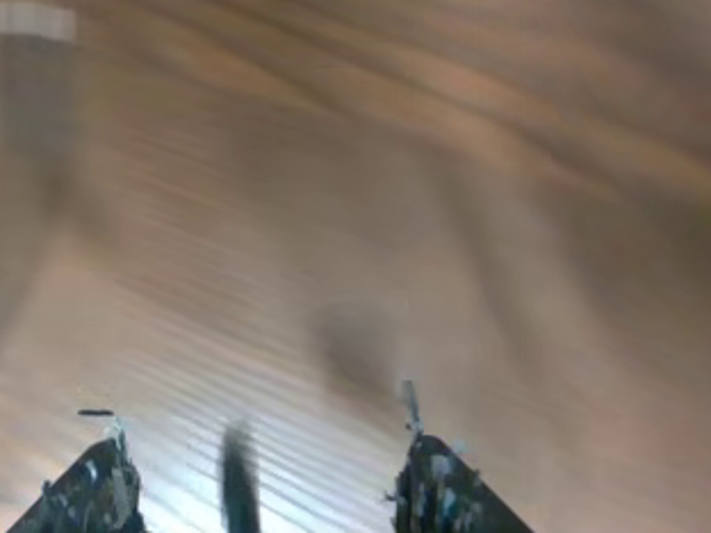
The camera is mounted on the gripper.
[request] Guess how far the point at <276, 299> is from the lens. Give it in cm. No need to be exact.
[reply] 27 centimetres
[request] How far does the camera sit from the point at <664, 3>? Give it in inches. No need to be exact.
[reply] 11 inches
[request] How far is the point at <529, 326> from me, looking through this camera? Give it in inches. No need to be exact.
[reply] 10 inches
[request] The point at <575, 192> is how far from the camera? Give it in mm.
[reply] 260 millimetres
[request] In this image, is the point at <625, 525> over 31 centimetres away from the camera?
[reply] No
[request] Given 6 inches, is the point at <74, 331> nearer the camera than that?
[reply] No
